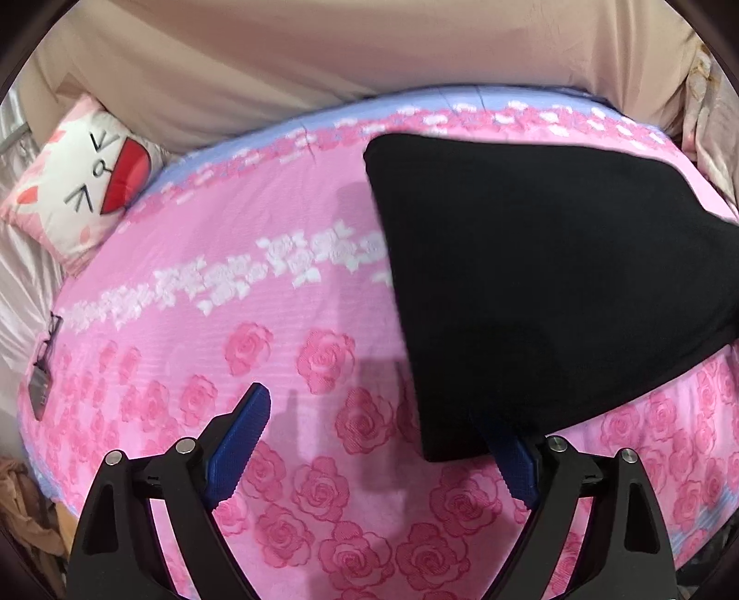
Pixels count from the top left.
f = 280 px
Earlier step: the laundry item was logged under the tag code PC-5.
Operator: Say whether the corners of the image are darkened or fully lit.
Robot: Darkened at the corners
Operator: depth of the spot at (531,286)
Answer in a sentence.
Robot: The distance between the lens and the spot at (531,286) is 5.6 in.
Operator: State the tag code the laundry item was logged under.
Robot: The laundry item was logged under tag code PC-5.
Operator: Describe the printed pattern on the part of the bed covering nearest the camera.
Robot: Pink roses
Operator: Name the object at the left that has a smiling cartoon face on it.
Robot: A pillow or cushion
